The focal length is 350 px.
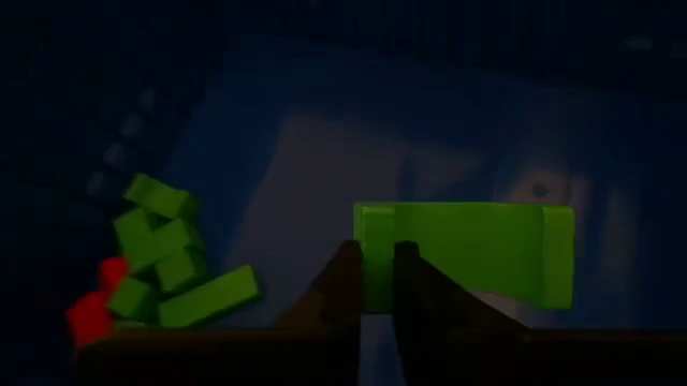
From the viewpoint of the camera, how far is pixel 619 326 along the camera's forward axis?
25.0cm

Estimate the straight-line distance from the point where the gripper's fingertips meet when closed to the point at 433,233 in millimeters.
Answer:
21

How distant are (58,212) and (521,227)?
0.34 metres

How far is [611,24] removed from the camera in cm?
26.8

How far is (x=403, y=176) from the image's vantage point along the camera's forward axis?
32.5 centimetres

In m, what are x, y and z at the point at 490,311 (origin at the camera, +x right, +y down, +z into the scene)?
(0.027, 0.022, 0.065)

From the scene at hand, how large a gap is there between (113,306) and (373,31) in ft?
1.15

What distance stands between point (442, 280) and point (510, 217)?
53 mm

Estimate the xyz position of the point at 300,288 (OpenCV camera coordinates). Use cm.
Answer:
(-4.0, 8.0, 29.9)

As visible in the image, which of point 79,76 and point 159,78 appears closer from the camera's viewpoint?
point 79,76

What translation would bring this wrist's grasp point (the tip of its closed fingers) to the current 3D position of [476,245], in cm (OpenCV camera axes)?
(3.3, -0.3, 0.6)

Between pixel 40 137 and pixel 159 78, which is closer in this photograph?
pixel 40 137

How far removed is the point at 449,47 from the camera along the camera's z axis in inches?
13.46

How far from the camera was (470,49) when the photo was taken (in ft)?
1.10

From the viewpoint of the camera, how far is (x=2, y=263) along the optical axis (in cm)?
25.2

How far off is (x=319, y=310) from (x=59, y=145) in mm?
305

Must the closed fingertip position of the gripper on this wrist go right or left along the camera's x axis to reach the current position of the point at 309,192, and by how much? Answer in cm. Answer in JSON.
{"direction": "left", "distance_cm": 4.5}

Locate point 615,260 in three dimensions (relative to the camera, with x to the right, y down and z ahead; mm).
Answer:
(209, 49, 267)

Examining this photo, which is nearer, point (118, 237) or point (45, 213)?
point (45, 213)

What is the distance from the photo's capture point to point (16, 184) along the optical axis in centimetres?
24.7

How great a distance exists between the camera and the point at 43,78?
9.67 inches

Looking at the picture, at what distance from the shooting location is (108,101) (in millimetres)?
295

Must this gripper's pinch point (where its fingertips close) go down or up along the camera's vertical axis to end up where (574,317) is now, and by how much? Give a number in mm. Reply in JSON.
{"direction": "down", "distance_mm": 72}

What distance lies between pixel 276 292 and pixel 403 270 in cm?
23.8

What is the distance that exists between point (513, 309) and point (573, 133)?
0.553 ft
